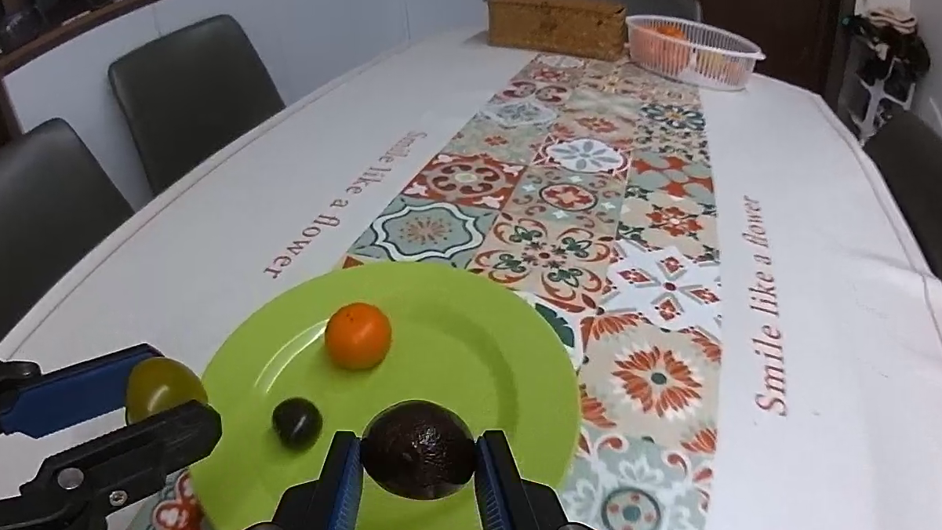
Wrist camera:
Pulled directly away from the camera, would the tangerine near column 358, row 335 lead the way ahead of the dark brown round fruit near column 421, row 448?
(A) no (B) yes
B
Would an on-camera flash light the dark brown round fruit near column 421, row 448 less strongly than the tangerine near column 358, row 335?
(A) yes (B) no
B
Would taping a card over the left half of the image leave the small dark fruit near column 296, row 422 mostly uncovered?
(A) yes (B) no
B
